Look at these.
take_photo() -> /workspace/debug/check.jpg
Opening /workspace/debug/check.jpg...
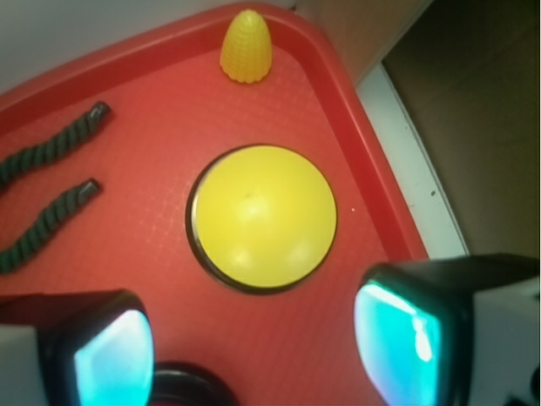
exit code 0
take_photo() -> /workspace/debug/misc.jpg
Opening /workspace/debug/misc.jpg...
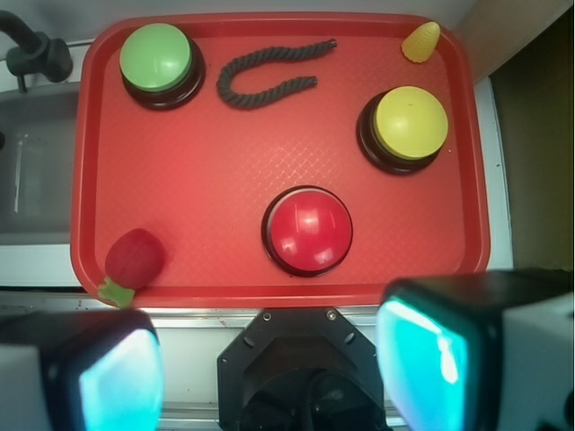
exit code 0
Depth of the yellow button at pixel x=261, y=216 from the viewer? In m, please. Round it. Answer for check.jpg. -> That's 0.13 metres.
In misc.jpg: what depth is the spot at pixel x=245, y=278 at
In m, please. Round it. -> Estimated at 0.29 metres.
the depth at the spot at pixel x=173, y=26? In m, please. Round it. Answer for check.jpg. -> 0.17 metres or so.
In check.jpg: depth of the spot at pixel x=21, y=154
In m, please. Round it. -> It's 0.16 metres away.
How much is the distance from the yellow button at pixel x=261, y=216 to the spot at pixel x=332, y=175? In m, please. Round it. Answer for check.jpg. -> Looks like 0.07 metres.
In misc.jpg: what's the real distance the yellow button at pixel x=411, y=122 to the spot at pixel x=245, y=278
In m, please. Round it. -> ~0.21 metres
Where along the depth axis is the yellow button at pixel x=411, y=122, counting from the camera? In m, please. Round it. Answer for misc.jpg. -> Around 0.27 metres.
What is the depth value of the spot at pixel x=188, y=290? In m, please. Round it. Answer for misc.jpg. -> Roughly 0.28 metres.
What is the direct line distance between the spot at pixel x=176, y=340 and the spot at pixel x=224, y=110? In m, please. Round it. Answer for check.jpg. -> Roughly 0.14 metres in a straight line.
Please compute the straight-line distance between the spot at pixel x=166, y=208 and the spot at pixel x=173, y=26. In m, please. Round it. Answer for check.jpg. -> I get 0.11 metres.
